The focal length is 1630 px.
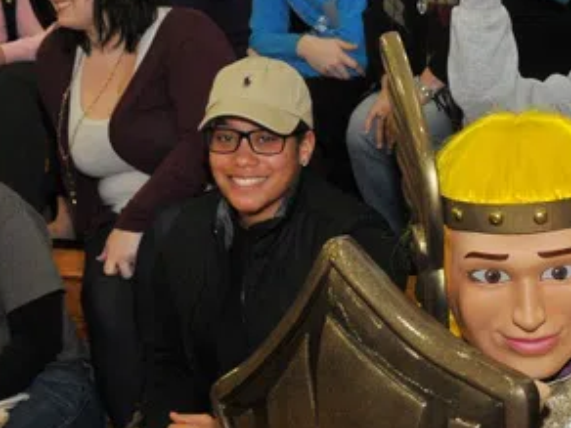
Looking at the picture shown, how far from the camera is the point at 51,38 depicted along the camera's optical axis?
4129 millimetres

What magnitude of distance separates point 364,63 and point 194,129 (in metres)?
0.49

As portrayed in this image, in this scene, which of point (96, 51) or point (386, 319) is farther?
point (96, 51)

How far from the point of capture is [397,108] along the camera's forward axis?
91.7 inches

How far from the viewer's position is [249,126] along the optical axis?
9.77ft

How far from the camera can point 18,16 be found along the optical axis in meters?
5.11

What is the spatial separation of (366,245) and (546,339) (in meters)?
0.81

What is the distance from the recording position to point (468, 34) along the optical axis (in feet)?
9.50

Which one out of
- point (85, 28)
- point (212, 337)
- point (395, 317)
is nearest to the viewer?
point (395, 317)

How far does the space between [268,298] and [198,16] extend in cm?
111

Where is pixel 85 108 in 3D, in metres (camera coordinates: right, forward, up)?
(-0.47, 3.95, 0.25)

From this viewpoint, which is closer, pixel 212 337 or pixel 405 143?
pixel 405 143

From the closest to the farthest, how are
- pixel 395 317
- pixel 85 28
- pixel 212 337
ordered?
pixel 395 317
pixel 212 337
pixel 85 28

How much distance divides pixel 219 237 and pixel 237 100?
0.29 m

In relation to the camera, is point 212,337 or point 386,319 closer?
point 386,319

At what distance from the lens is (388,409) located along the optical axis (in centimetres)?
209

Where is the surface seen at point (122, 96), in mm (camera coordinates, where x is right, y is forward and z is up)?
(-375, 3864, 271)

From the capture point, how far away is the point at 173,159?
3677 millimetres

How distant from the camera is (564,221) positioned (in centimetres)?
223

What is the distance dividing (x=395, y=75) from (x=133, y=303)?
4.67 ft

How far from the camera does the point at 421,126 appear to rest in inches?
90.9

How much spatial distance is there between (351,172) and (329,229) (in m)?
1.02

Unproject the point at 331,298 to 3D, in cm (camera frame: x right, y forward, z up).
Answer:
(6, 216, -11)
